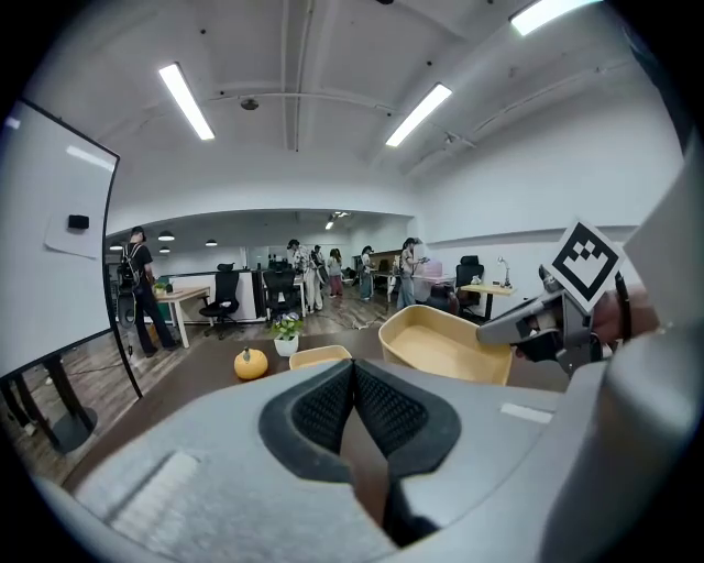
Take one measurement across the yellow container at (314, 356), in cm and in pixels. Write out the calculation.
Actual size ≈ 17.5 cm
Edges: (289, 361), (346, 350)
Apparent size = √((346 - 289)² + (361 - 350)²) = 58 px
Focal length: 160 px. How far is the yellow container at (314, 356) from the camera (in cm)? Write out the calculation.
Distance from the camera = focal length · actual size / apparent size = 160 · 17.5 / 58 = 48.3 cm
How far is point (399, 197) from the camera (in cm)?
347.5
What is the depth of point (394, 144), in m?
2.023
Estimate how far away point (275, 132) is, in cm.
225.8
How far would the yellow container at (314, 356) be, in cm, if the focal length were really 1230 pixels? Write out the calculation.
Distance from the camera = focal length · actual size / apparent size = 1230 · 17.5 / 58 = 371.1 cm
